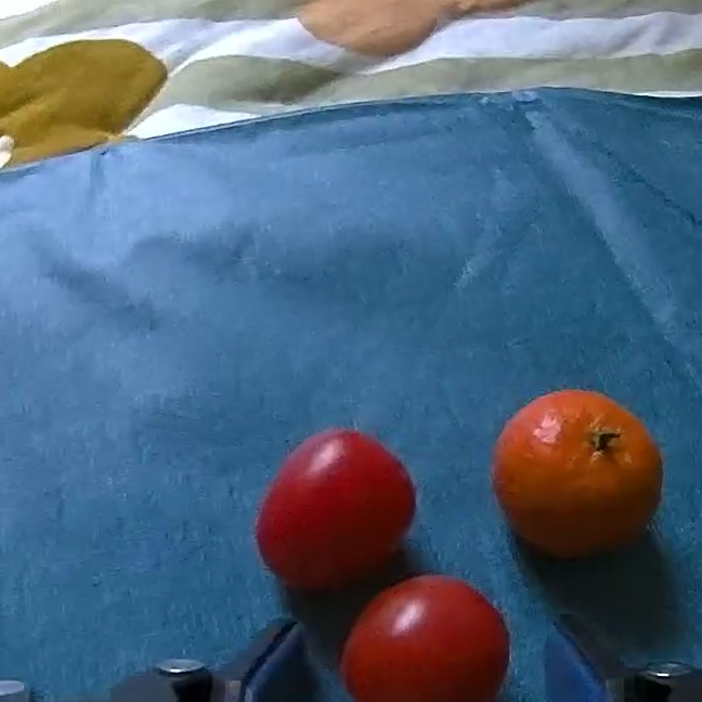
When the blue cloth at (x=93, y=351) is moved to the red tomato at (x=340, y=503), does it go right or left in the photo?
Right
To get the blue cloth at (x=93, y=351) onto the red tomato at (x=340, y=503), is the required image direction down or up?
Down
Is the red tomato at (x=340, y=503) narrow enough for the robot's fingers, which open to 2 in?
Yes
